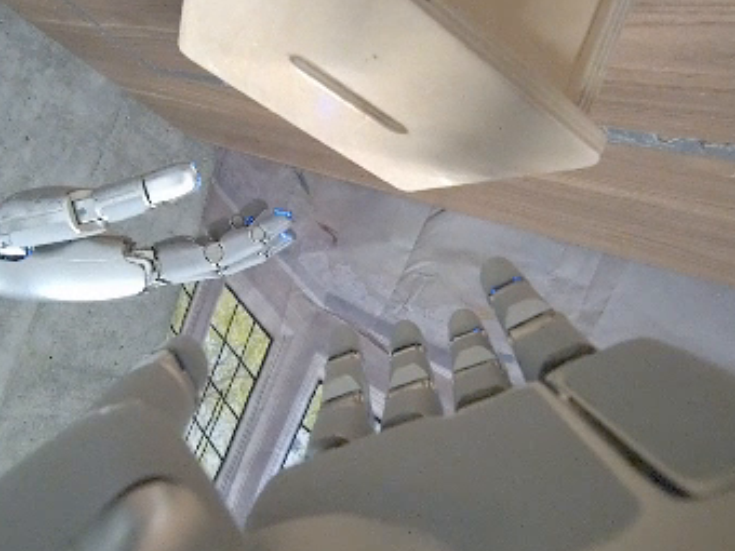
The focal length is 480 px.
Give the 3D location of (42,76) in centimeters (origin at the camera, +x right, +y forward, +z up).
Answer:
(-54.9, 79.4, 30.6)

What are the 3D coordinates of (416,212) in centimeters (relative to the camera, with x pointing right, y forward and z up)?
(7.2, 75.2, 8.7)

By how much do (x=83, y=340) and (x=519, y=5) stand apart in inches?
40.48

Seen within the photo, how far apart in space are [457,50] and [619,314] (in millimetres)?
507

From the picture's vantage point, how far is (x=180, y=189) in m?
0.280

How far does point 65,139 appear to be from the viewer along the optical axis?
84.1 centimetres

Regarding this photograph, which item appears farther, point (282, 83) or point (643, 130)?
point (643, 130)

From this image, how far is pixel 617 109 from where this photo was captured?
35.0cm

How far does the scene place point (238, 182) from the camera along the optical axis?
0.950 metres

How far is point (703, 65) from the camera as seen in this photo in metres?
0.283

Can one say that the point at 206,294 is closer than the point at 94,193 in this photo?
No

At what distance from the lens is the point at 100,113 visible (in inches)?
34.55

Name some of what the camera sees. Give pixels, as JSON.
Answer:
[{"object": "box", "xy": [392, 24]}]

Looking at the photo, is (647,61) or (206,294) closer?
(647,61)

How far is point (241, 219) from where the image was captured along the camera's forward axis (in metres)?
0.341

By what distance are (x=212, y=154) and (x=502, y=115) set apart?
91.7cm

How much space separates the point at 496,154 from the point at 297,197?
2.220ft

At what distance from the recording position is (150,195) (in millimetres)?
277
